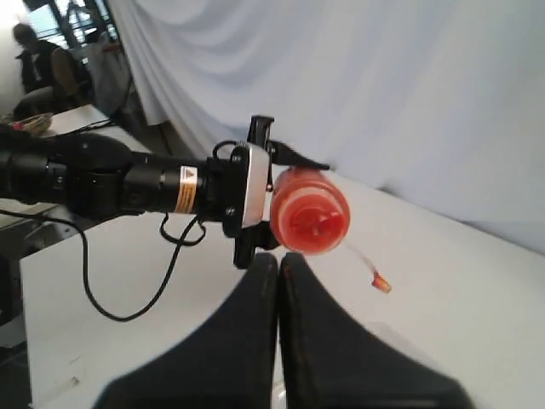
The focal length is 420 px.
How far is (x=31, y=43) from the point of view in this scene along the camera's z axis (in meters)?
3.31

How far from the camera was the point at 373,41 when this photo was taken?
75.7 cm

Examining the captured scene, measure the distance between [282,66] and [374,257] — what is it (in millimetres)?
528

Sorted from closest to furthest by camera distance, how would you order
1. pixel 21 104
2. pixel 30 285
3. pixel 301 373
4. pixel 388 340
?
pixel 301 373, pixel 388 340, pixel 30 285, pixel 21 104

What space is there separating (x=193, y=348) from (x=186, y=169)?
364mm

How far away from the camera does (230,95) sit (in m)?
1.32

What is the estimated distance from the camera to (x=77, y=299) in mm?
796

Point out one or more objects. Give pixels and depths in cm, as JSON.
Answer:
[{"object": "bottle", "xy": [310, 212], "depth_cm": 34.0}]

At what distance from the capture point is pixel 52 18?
10.909 feet

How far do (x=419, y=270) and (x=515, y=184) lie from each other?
0.643 ft

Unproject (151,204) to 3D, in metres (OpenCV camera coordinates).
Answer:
(-0.118, 0.016, 0.412)

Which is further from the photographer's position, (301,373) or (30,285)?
(30,285)

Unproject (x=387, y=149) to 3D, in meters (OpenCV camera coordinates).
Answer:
(0.235, -0.078, 0.850)

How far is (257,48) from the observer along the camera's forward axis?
1078 millimetres

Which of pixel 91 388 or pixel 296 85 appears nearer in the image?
pixel 91 388

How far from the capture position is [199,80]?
4.811 feet

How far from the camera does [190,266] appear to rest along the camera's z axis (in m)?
0.82

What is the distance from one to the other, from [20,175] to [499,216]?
0.68 meters
